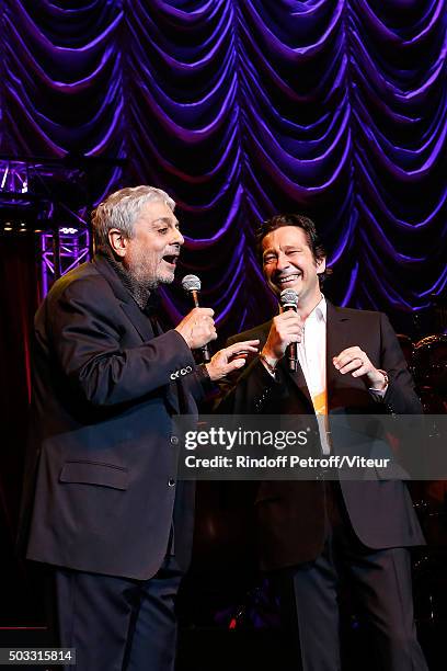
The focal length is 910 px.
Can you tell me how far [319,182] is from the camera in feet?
21.3

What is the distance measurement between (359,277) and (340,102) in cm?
128

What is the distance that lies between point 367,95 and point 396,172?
1.96ft

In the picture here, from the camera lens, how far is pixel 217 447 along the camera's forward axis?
3041 millimetres

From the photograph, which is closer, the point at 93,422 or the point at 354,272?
the point at 93,422

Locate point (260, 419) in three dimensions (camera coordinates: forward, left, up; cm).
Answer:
(273, -11, -25)

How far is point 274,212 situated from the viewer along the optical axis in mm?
6355

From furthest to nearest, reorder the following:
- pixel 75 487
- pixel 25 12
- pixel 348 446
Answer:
pixel 25 12 > pixel 348 446 > pixel 75 487

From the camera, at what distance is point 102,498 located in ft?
7.32

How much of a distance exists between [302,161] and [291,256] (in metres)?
3.67

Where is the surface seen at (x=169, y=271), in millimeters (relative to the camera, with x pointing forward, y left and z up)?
(2648, 158, 187)

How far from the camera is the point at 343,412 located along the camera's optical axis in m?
2.65

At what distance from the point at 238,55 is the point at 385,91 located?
1.09 meters

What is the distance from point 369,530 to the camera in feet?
8.25

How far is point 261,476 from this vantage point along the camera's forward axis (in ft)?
8.92

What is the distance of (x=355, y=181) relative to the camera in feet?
21.4

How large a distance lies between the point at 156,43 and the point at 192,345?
4311 millimetres

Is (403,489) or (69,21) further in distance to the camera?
(69,21)

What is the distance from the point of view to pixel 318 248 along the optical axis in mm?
3023

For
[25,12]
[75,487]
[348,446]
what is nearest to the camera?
[75,487]

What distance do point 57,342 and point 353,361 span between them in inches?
30.9

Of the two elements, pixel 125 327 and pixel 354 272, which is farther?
pixel 354 272

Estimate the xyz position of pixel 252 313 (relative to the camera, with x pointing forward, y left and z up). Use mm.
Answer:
(6242, -199, 154)
